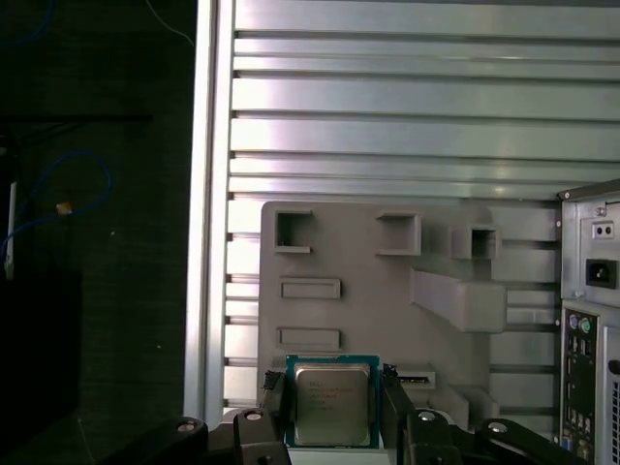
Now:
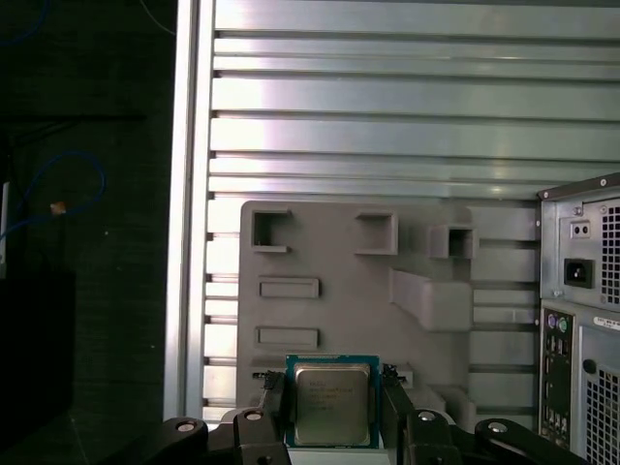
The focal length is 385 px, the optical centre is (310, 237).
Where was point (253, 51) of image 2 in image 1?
[272, 52]
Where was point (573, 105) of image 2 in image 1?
[594, 105]
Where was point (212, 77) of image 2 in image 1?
[232, 77]
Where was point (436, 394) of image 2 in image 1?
[458, 395]
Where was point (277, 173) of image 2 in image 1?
[296, 174]
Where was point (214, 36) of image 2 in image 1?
[234, 36]
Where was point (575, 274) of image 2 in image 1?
[598, 275]
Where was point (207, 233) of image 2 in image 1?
[227, 234]
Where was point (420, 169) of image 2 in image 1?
[440, 169]
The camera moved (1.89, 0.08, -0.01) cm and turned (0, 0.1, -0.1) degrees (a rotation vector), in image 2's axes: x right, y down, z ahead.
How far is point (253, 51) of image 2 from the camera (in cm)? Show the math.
In image 1: (272, 52)
Lens distortion: small
With the camera's turn undone = (272, 52) rotated by (0, -0.1, 0.1) degrees = (272, 52)
Disparity in x = 272 − 253 = 19 px
Pixels from centre = 272 − 310 = -38 px
Depth = (focal length × move right − pixels from centre × move ahead) / disparity = (385 × 1.89 − (-38) × (-0.01)) / 19 = (727.65 − 0.38) / 19 = 727.27 / 19 = 38.3 cm
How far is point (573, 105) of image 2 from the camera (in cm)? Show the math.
In image 1: (594, 105)
Lens distortion: small
With the camera's turn undone = (594, 105) rotated by (0, -0.1, 0.1) degrees = (593, 106)
Disparity in x = 593 − 573 = 20 px
Pixels from centre = 593 − 310 = 283 px
Depth = (focal length × move right − pixels from centre × move ahead) / disparity = (385 × 1.89 − 283 × (-0.01)) / 20 = (727.65 − (-2.83)) / 20 = 730.48 / 20 = 36.5 cm
